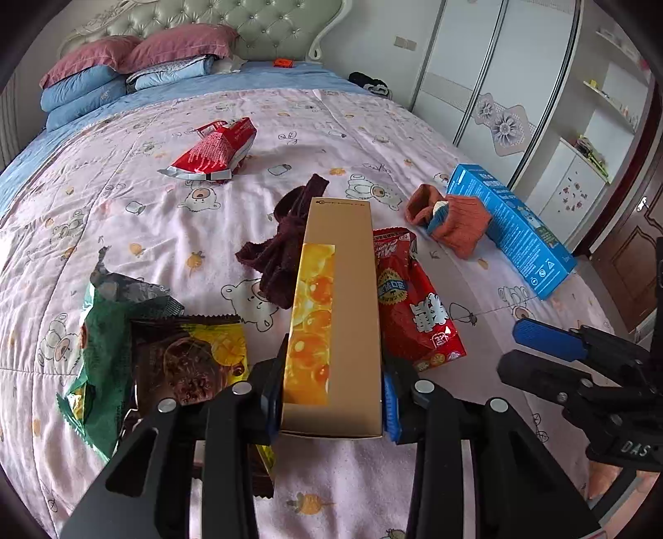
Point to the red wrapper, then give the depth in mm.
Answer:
(414, 307), 132 mm

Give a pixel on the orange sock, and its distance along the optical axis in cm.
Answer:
[460,224], 19.4 cm

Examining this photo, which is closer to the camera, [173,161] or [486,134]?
[173,161]

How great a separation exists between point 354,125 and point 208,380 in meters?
0.430

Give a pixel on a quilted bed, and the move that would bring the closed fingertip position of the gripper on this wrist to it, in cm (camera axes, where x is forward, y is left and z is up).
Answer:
(166,232), offset (4.1, 13.4, 7.1)

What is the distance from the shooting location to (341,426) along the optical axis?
7.4 centimetres

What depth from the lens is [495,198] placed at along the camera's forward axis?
0.218 m

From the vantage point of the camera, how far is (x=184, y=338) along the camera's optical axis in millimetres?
112

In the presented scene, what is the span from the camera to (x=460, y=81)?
1219mm

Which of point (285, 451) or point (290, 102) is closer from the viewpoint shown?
point (285, 451)

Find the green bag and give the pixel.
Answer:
(104, 340)

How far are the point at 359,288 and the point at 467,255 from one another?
0.146m

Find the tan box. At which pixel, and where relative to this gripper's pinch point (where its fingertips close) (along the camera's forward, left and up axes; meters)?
(336, 307), offset (-0.030, -0.002, 0.023)

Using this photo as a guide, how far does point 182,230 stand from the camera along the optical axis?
0.572 ft

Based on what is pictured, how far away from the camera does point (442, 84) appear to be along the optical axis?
1.369 m

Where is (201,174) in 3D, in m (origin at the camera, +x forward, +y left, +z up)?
(0.207, 0.126, 0.098)

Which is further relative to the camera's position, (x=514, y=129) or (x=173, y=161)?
(x=514, y=129)

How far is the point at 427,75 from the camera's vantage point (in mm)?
1468

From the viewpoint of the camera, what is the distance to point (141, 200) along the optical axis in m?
0.192

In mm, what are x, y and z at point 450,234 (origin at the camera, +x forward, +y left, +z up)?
(200, -100, 37)

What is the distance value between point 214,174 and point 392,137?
1.010ft

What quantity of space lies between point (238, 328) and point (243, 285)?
3.4 centimetres
